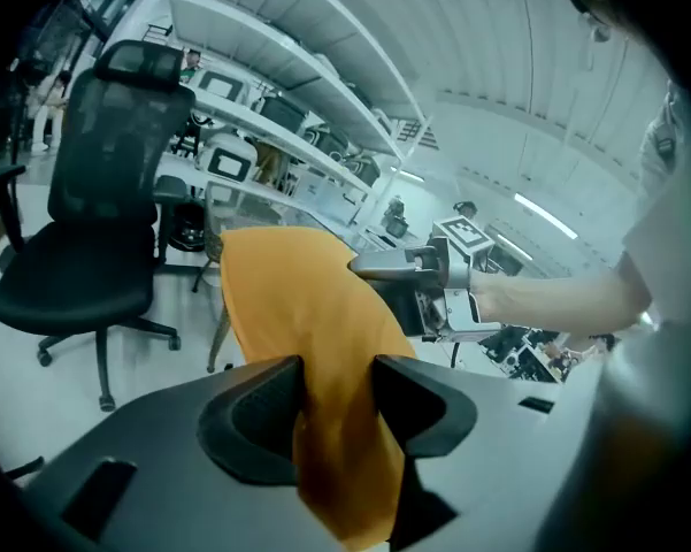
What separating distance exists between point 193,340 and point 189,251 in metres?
0.530

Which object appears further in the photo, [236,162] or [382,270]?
[236,162]

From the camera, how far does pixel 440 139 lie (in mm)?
2407

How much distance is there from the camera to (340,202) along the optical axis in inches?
56.58

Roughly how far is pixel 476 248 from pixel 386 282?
11.7 cm

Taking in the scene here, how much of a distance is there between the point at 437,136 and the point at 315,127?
2670 millimetres

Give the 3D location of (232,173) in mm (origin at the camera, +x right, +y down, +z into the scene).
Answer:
(-636, -589, 788)

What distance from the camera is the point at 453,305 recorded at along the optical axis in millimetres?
168

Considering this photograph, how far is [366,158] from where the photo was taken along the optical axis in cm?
122.8

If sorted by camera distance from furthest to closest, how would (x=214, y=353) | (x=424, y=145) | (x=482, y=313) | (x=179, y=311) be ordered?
(x=424, y=145), (x=179, y=311), (x=214, y=353), (x=482, y=313)

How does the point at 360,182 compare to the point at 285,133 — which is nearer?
the point at 285,133

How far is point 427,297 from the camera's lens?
0.201 metres

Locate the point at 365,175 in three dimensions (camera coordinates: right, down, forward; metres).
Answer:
(0.163, -0.811, 1.279)

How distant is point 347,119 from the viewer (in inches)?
40.88

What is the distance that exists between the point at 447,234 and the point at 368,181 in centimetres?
139.6

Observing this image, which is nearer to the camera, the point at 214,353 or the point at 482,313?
the point at 482,313

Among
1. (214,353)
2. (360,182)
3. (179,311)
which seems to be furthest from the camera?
(360,182)

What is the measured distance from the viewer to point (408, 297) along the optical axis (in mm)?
208

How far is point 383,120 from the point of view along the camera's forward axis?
3.754 feet

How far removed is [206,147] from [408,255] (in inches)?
44.47

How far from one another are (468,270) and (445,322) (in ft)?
0.203

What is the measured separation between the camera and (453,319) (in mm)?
161

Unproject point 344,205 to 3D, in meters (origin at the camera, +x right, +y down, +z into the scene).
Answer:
(-0.007, -0.629, 1.472)
